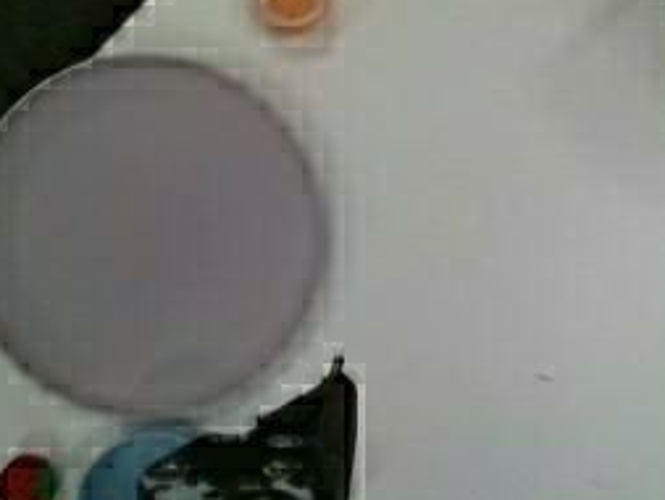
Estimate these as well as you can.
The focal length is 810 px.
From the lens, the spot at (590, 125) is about 55 centimetres away.
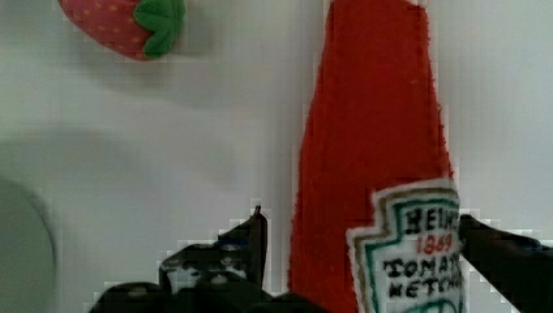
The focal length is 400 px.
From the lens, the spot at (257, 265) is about 12 centimetres away.
